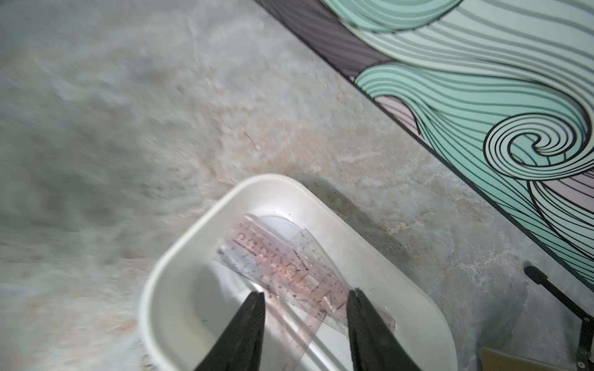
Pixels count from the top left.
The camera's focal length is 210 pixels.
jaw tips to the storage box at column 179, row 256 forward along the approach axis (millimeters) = 70
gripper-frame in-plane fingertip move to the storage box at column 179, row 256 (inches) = left 4.2, down 1.8
